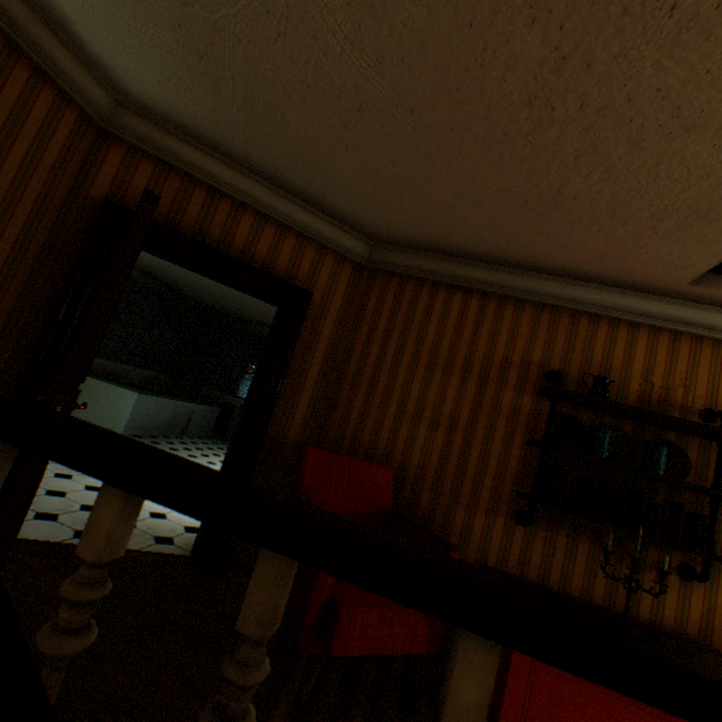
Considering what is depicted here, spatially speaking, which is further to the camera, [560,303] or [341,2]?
[560,303]

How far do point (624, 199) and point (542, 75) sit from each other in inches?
39.8

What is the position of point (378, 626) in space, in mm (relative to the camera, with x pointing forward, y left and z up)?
(1954, -92, -1391)

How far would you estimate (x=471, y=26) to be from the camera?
1.60 m

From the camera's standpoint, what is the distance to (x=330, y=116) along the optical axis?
7.59 feet

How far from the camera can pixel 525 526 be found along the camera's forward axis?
9.97 feet

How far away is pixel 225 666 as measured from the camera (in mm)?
598

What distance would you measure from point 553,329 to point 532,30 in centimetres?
233

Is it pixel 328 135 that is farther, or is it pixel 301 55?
pixel 328 135

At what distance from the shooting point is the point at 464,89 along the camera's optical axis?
1888 millimetres

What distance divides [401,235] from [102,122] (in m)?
2.47

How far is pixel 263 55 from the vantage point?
203 cm

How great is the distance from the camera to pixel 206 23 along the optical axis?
1952mm

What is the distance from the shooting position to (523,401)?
325 cm

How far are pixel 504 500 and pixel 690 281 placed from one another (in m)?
2.23

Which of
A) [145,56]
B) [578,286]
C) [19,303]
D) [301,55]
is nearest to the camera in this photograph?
[301,55]

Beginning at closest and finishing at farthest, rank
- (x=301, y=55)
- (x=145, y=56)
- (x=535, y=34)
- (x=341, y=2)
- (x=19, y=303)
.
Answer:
1. (x=535, y=34)
2. (x=341, y=2)
3. (x=301, y=55)
4. (x=145, y=56)
5. (x=19, y=303)

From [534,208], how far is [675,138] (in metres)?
0.83

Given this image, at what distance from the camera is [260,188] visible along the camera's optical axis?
10.5ft

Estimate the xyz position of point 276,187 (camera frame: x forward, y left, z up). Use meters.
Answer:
(3.27, 0.75, 1.54)

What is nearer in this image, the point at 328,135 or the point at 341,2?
the point at 341,2

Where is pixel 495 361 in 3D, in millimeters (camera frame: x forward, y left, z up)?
(3365, -1220, 0)

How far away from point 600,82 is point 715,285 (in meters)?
2.14
